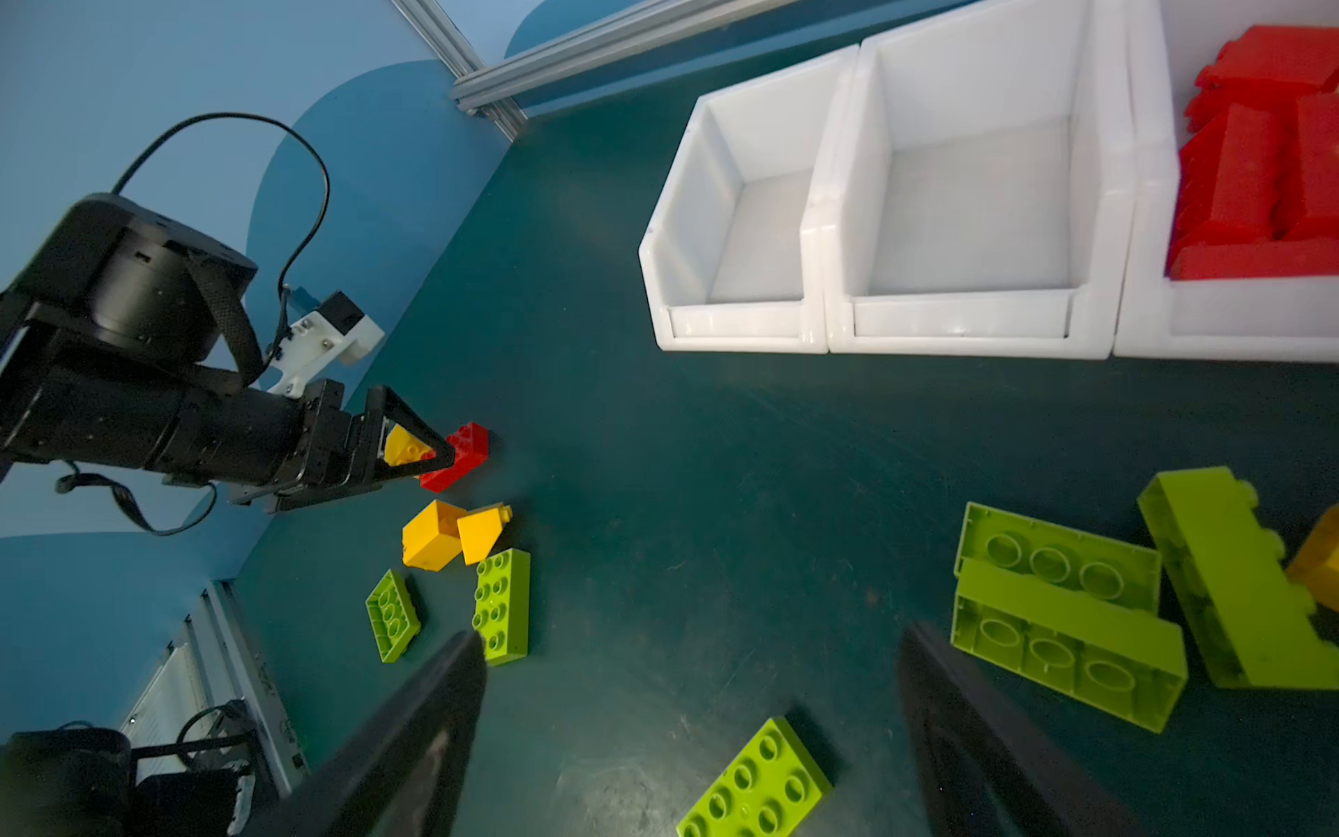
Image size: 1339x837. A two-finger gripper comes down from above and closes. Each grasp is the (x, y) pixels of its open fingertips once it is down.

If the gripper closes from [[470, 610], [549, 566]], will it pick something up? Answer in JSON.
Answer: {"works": true}

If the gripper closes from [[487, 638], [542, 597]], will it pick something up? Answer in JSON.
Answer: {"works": true}

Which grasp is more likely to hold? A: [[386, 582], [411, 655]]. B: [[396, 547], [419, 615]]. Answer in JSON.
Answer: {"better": "A", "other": "finger_hits_object"}

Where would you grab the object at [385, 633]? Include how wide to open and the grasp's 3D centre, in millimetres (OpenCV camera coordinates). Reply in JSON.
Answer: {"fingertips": [[382, 674], [433, 611]], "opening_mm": 59, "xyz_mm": [-204, 177, 367]}

